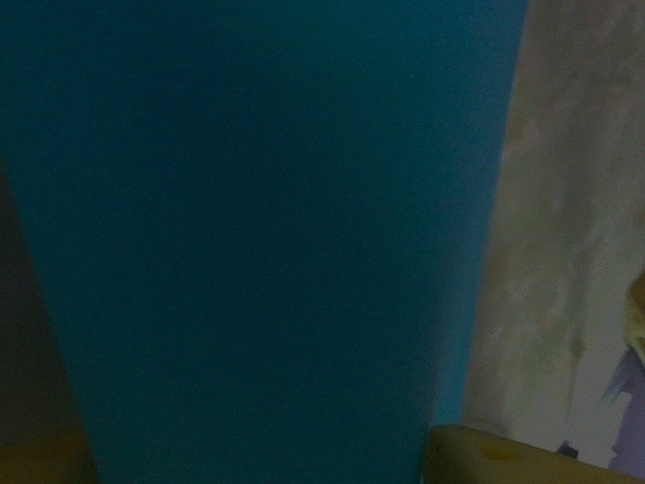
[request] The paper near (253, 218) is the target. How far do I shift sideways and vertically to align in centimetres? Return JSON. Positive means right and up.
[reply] {"right_cm": -0.2, "up_cm": 4.8}
